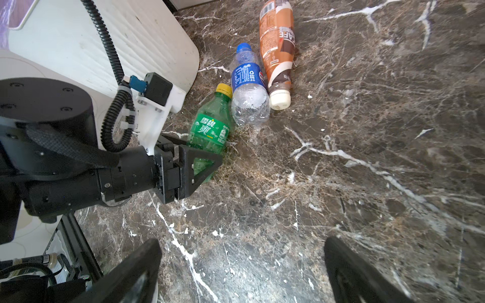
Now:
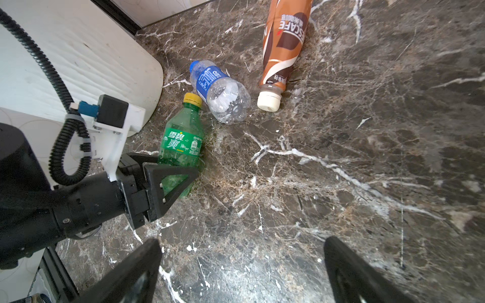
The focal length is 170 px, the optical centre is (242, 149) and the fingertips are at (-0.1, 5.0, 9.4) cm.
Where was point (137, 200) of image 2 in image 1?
[171, 176]
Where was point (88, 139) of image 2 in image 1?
[133, 112]
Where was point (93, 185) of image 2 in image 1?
[133, 156]
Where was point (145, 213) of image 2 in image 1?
[176, 191]
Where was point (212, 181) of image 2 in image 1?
[245, 171]
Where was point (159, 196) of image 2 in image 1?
[190, 176]
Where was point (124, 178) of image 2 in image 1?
[163, 153]
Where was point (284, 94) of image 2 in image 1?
[333, 93]
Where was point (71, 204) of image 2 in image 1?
[113, 171]
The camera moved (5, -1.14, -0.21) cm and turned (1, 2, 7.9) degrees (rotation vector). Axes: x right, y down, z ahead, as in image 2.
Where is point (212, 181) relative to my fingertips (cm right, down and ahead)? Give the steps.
Match in image 1: (245, 171)
Lens distortion: small
Without the rotation = (245, 171) rotated by (-1, -2, -7.9) degrees = (242, 174)
Shift in x = 242 - 212 = 30 px
Pixels from centre = 242 - 242 = 0 px
Depth = (focal length · move right - pixels from centre · move ahead) / shift = (170 · 5 - 0 · (-0.21)) / 30 = (850 - 0) / 30 = 850 / 30 = 28.3 cm
Right of the camera ≈ -5.0 cm
Down from the camera ≈ 5.0 cm
Offset = (right, down, depth) - fingertips = (-5.0, 5.0, 28.3) - (-0.1, 5.0, 9.4) = (-4.9, 0.0, 18.9) cm
Is that point where the fingertips would close? no
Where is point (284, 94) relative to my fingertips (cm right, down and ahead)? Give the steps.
Match in image 1: (333, 93)
Lens distortion: small
Without the rotation = (333, 93) rotated by (-1, -2, -7.9) degrees = (317, 86)
Shift in x = 317 - 284 = 33 px
Pixels from centre = 317 - 242 = 75 px
Depth = (focal length · move right - pixels from centre · move ahead) / shift = (170 · 5 - 75 · (-0.21)) / 33 = (850 - (-15.75)) / 33 = 865.75 / 33 = 26.2 cm
Right of the camera ≈ 6.5 cm
Down from the camera ≈ -8.0 cm
Offset = (right, down, depth) - fingertips = (6.5, -8.0, 26.2) - (-0.1, 5.0, 9.4) = (6.6, -13.0, 16.8) cm
Is that point where the fingertips would close? no
